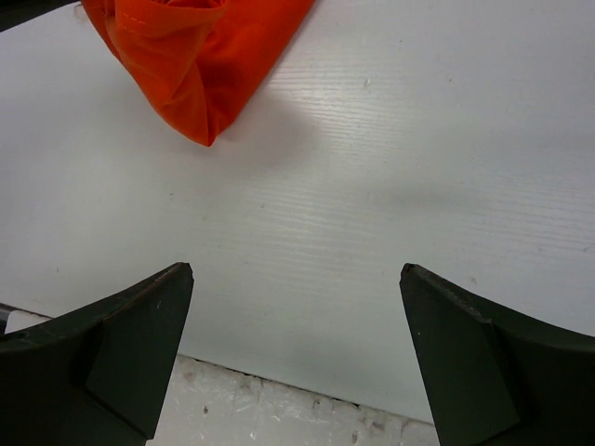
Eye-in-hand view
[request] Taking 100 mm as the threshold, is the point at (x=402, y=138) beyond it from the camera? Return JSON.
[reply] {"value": true}
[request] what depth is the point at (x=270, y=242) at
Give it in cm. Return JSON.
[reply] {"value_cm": 26.5}
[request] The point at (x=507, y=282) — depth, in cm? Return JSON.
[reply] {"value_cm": 21.8}
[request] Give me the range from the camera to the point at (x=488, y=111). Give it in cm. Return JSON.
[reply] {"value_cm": 22.7}
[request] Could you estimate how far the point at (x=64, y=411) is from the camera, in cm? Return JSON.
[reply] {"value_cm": 7.1}
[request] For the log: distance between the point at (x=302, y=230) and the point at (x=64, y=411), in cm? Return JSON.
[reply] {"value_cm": 19.7}
